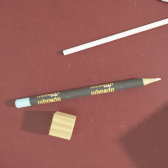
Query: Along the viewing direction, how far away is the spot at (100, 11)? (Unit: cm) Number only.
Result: 22.1
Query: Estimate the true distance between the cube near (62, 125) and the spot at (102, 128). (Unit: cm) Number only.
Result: 4.5
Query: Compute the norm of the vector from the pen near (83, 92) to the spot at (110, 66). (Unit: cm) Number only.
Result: 3.9
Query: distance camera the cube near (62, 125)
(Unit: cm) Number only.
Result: 20.1
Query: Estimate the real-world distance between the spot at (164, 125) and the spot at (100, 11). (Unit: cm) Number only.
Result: 13.7
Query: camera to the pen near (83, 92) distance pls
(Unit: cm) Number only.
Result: 21.3
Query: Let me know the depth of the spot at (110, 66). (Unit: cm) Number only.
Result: 22.0
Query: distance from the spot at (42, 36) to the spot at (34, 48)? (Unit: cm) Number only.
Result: 1.5
